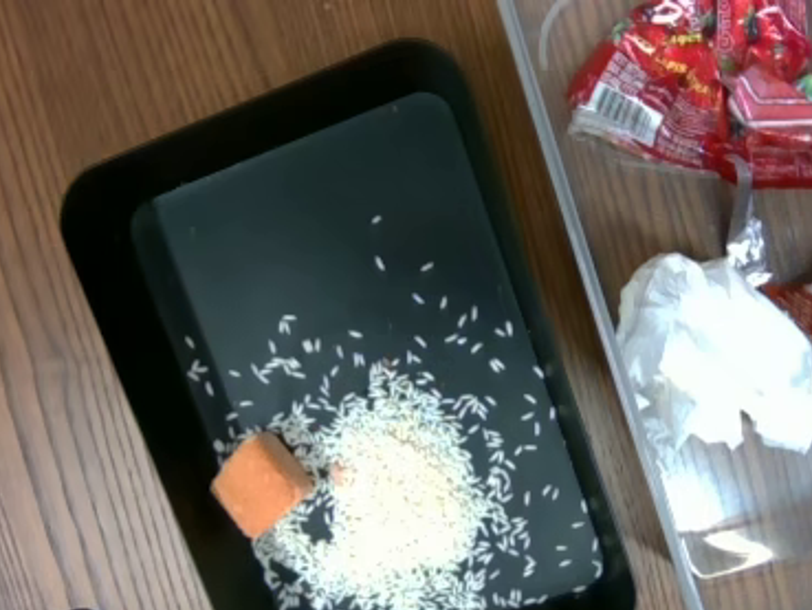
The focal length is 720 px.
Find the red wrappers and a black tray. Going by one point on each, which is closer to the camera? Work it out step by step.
Red wrappers: pixel (716, 80), depth ≈ 29.2 cm
Black tray: pixel (168, 199), depth ≈ 33.8 cm
Depths: 29.2 < 33.8
Closer: red wrappers
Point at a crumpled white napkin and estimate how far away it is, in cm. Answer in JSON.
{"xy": [731, 377], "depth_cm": 27.9}
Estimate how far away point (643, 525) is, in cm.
34.5
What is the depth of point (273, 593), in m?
0.363
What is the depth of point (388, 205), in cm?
33.0
